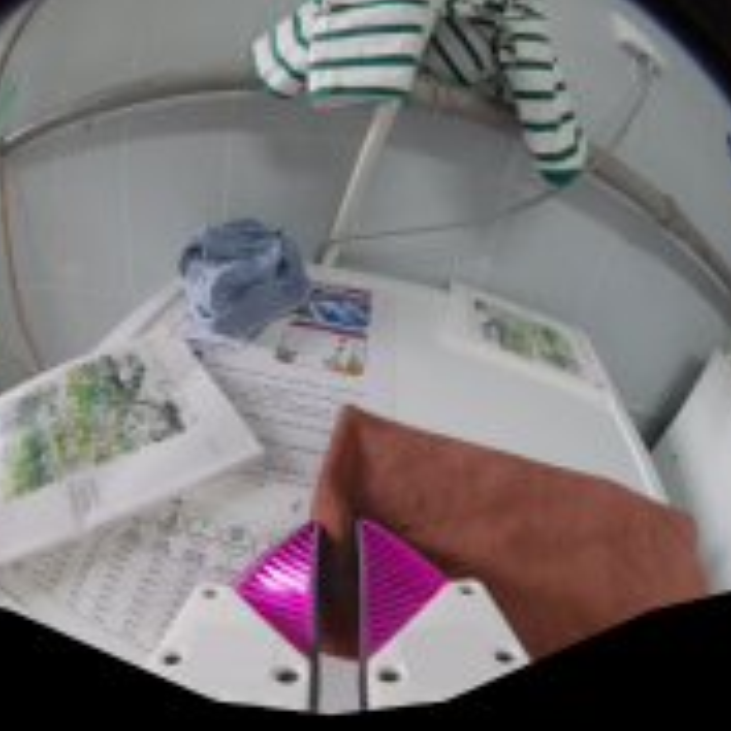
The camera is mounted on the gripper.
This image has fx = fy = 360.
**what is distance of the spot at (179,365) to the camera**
Approximately 26.7 centimeters.

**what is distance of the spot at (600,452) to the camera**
Approximately 29.8 centimeters.

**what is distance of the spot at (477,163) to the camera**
Approximately 42.9 centimeters.

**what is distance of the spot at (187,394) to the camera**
Approximately 24.4 centimeters.

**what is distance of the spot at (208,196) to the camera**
Approximately 47.6 centimeters.

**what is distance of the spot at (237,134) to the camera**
Approximately 42.1 centimeters.

